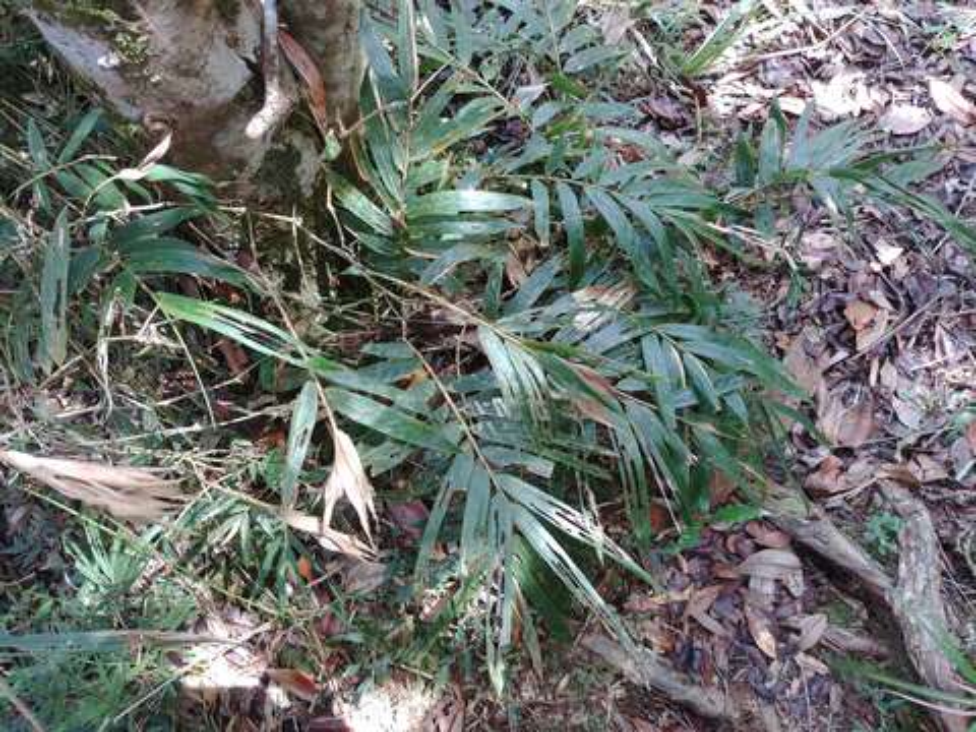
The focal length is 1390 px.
1. which one closer to camera, the green bamboo leaf near 234,326 or the exposed tree root near 661,678?
the green bamboo leaf
2. which one closer to camera, point 169,574 or the pale dry leaf near 350,482?
the pale dry leaf near 350,482
3. which one closer to camera, point 582,163 or the fallen brown leaf near 326,533?
the fallen brown leaf near 326,533
4. What's the camera's distance to point 899,375, in metres?
approx. 2.27 meters
